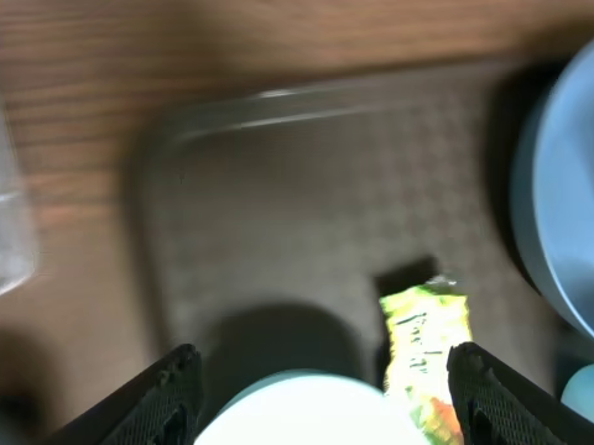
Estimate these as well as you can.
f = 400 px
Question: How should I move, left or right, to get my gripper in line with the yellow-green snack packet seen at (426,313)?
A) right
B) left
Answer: A

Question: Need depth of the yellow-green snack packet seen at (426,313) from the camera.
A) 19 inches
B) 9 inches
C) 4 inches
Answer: B

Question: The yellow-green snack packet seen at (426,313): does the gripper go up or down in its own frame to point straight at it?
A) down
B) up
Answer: A

